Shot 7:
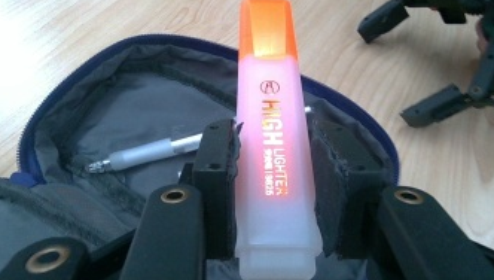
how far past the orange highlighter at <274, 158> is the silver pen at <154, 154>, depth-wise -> About 0.097 m.
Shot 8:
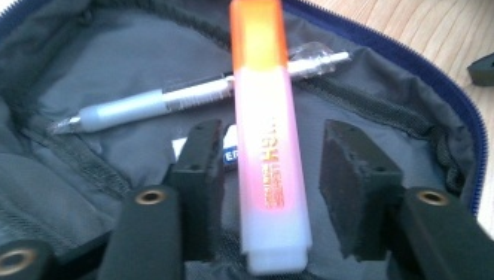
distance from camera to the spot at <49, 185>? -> About 0.131 m.
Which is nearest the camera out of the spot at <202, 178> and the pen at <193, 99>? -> The spot at <202, 178>.
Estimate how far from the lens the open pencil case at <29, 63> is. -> About 0.156 m.
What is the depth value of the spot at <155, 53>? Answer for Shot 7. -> About 0.229 m.
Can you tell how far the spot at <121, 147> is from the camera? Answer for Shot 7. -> About 0.212 m.
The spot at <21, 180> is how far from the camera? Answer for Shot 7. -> About 0.170 m.
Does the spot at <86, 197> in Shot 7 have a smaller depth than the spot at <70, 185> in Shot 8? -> No.
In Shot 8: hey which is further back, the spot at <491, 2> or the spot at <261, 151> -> The spot at <491, 2>.
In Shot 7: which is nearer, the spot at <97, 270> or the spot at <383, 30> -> The spot at <97, 270>.
